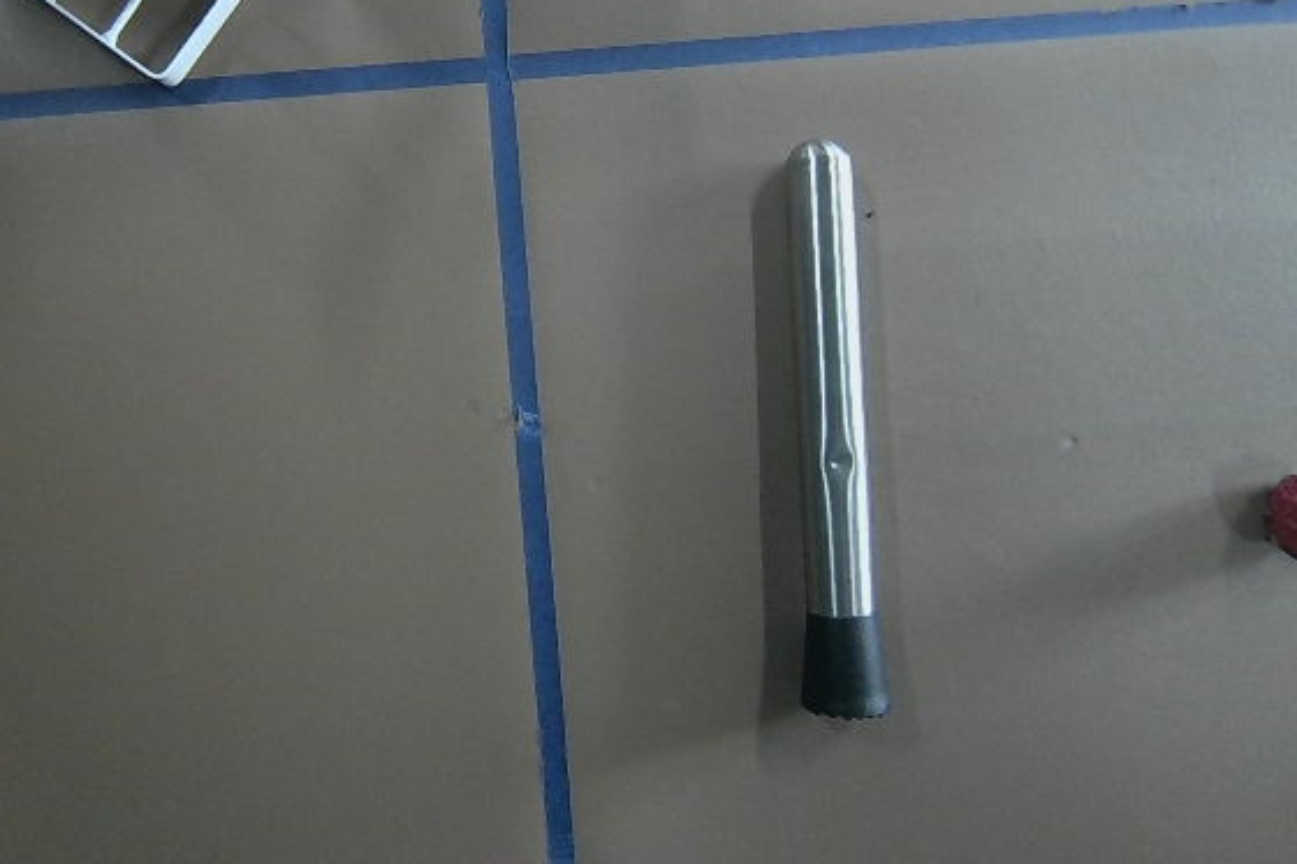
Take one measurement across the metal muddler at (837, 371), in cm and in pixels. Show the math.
True span ~ 20.5 cm
Edges: (832, 144), (845, 716)
Apparent span = sqrt((845 - 832)**2 + (716 - 144)**2) = 572 px
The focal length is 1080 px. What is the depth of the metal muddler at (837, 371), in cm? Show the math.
Distance = focal length * true span / apparent span = 1080 * 20.5 / 572 = 38.7 cm
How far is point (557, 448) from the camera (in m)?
0.406
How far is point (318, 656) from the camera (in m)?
0.401
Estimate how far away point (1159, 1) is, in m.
0.415
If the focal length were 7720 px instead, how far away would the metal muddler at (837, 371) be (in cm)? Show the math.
Distance = focal length * true span / apparent span = 7720 * 20.5 / 572 = 276.7 cm
